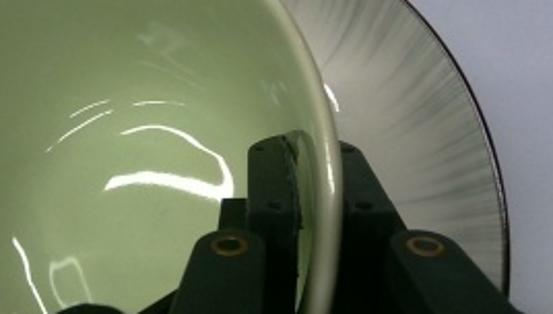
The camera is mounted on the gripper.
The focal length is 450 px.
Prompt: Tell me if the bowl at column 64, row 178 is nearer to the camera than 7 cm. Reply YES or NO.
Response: NO

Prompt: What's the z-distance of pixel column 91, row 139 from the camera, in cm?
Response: Around 12.4 cm

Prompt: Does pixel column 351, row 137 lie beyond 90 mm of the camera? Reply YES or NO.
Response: YES

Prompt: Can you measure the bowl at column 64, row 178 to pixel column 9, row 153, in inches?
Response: Around 0.6 in

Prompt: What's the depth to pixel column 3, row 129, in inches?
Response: Around 4.3 in

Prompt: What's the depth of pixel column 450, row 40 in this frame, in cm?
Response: Around 13.8 cm

